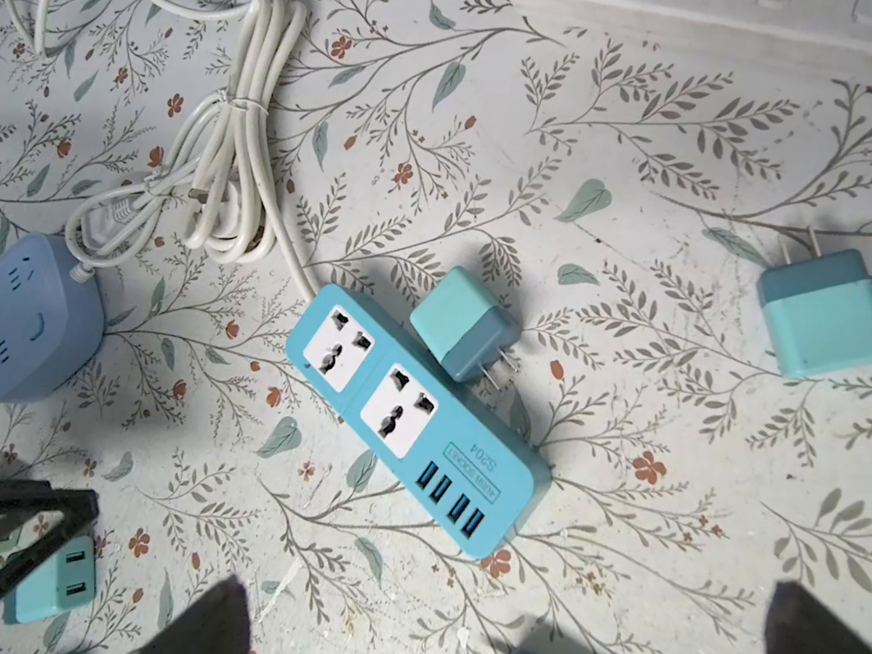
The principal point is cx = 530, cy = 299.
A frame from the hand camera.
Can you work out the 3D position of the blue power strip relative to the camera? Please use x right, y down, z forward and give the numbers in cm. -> [-1.9, 7.7, 26.5]
